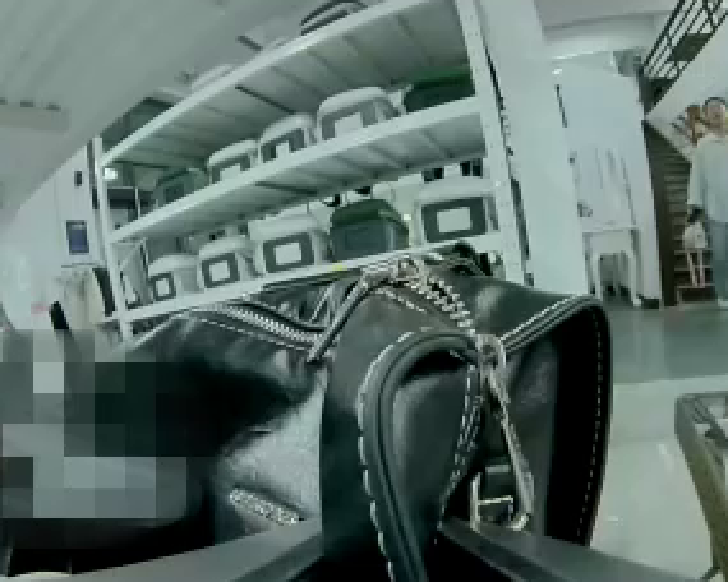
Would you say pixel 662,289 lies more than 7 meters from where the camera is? no
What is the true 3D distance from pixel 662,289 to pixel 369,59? approximately 3.25 meters
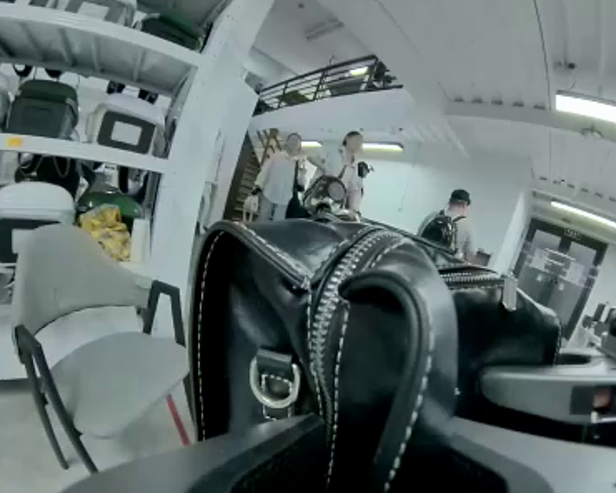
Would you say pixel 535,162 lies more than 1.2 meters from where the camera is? yes
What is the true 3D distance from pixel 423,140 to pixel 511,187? approximately 1.73 meters
